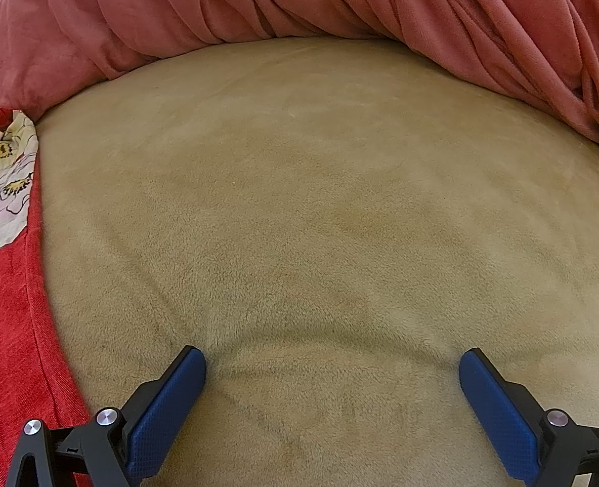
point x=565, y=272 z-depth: 4.0 inches
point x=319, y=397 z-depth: 3.5 inches
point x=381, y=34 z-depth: 10.6 inches
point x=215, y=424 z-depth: 3.4 inches
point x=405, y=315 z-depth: 3.9 inches
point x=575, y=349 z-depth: 3.2 inches
